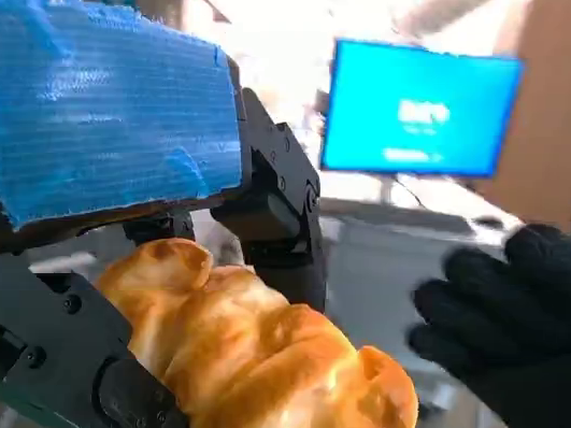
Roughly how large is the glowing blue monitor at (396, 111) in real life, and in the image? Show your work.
Real size ~ 49.7 cm
Endpoints: (331, 104), (507, 123)
Size in pixels = sqrt((507 - 331)**2 + (123 - 104)**2) = 177 px
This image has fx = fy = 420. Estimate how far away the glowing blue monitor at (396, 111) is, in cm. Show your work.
Depth = focal length * real size / size in pixels = 420 * 49.7 / 177 = 117.9 cm
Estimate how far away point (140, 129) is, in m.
0.065
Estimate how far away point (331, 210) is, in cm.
106.4
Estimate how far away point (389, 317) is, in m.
1.036
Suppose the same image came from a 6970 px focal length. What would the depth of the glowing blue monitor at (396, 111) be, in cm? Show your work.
Depth = focal length * real size / size in pixels = 6970 * 49.7 / 177 = 1957.1 cm
